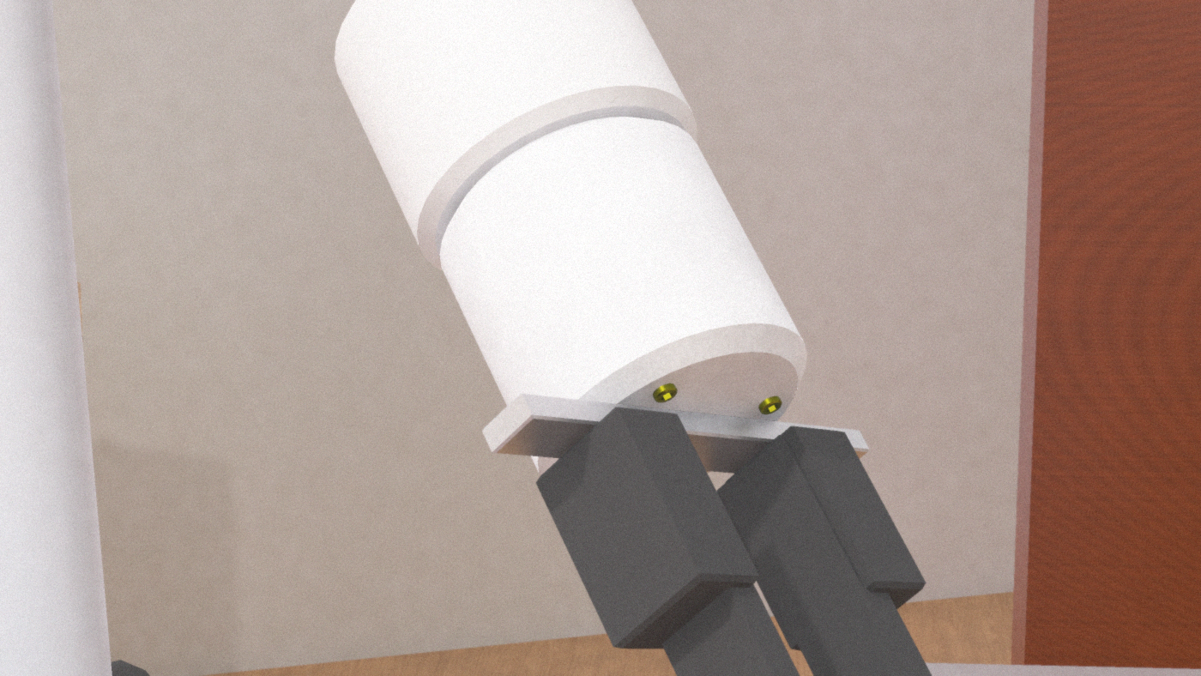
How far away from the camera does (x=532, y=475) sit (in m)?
3.496

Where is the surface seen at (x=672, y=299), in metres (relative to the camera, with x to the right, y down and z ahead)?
(0.014, -0.008, 0.553)

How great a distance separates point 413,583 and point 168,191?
588mm

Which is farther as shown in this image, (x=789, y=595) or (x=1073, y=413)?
(x=1073, y=413)

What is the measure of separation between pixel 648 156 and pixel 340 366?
2.832 m

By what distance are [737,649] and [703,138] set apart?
2973 mm

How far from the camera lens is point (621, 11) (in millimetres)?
599

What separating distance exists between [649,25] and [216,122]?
0.552m

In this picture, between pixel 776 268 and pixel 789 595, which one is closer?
pixel 789 595

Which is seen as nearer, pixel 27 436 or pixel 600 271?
pixel 600 271

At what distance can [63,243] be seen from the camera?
753mm

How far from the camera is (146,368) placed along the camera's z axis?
130.21 inches

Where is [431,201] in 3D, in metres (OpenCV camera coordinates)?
(-0.036, -0.029, 0.585)

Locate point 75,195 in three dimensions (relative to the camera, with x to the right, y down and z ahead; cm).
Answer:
(-61.3, -16.7, 324.0)

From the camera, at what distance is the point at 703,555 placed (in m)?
0.524

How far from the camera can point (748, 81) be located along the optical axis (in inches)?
137.20

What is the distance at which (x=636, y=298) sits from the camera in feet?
1.815

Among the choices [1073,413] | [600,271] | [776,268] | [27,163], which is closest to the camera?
[600,271]

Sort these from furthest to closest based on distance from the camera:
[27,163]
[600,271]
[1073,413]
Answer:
[1073,413]
[27,163]
[600,271]

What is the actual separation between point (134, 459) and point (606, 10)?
110.07 inches

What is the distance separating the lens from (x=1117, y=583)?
275.7 centimetres

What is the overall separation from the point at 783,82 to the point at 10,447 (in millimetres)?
2806

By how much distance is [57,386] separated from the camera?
29.57 inches
